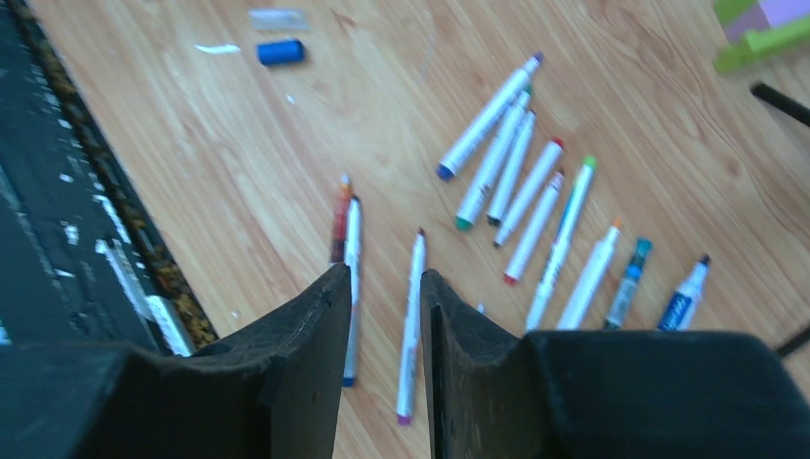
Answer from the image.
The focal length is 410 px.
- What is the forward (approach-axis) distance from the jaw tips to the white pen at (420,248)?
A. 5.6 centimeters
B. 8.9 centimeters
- B.
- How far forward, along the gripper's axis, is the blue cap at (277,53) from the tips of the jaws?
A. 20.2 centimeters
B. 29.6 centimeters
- A.
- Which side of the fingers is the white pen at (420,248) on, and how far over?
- 1.9 centimeters right
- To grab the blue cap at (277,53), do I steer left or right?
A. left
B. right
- A.
